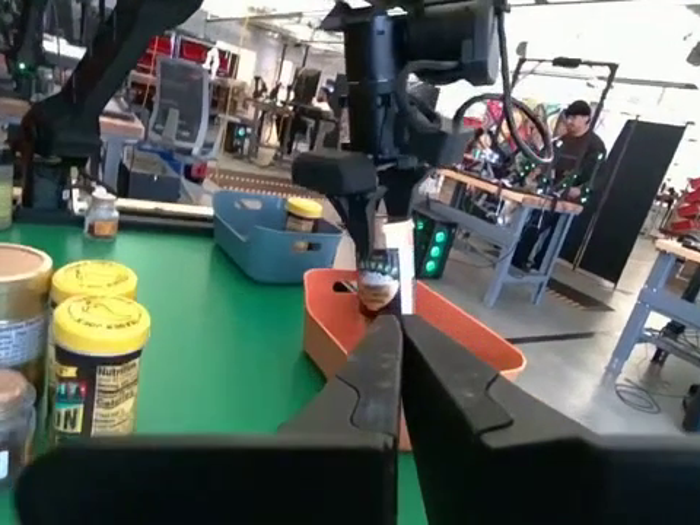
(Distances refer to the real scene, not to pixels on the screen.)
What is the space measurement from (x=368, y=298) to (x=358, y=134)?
0.158 m

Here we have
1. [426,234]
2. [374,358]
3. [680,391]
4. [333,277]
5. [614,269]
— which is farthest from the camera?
[614,269]

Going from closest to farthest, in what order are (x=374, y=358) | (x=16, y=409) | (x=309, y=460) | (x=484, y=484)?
(x=309, y=460) < (x=484, y=484) < (x=374, y=358) < (x=16, y=409)

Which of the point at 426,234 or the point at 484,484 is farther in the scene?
the point at 426,234

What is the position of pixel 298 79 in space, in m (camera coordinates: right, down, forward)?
(-0.526, -1.857, 4.772)

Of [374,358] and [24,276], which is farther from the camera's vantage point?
[24,276]

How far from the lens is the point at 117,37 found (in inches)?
21.28

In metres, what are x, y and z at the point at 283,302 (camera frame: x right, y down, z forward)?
(-0.086, 0.052, 0.614)

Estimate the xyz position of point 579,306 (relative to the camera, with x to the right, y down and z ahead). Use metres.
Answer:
(1.980, 0.383, 4.073)

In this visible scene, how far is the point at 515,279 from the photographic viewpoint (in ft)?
11.468

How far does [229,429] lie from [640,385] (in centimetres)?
307.8

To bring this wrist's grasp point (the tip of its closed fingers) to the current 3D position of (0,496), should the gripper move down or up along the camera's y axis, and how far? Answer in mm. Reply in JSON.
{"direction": "down", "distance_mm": 114}

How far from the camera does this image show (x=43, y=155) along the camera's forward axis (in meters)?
0.621

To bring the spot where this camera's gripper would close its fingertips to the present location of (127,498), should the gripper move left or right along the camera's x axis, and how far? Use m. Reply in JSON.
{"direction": "left", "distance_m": 0.026}

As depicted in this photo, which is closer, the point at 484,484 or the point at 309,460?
the point at 309,460

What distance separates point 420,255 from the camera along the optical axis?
3.596 meters

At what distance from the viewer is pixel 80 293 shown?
0.281 metres

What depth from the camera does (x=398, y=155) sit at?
430 millimetres

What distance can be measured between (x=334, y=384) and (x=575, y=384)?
9.371 ft

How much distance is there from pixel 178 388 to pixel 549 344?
303.2 cm

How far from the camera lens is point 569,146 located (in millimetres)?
3661

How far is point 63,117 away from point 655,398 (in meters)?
3.078

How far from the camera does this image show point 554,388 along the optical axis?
2.470 metres

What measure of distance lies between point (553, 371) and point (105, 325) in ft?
9.148

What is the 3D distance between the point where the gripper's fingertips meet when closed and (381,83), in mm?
343

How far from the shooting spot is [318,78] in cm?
477.7

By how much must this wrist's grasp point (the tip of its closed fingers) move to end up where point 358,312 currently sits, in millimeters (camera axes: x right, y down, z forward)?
(-1, 38, 421)
